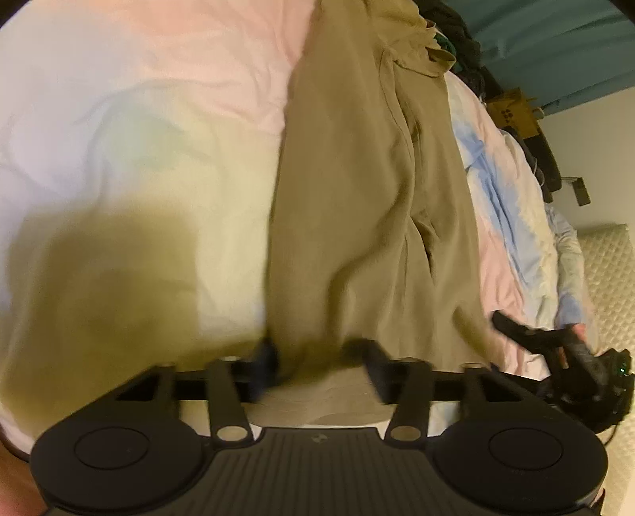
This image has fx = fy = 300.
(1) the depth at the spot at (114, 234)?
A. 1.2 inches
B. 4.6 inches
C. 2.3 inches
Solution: B. 4.6 inches
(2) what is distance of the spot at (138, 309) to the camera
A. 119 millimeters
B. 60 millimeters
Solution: A. 119 millimeters
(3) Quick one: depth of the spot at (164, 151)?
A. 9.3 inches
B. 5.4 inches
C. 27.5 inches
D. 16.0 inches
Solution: B. 5.4 inches
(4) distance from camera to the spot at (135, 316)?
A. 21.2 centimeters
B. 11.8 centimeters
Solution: B. 11.8 centimeters
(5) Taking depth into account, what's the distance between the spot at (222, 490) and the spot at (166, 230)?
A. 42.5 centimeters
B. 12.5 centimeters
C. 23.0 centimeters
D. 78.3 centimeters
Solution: B. 12.5 centimeters
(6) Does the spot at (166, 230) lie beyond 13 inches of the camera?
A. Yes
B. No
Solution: B. No
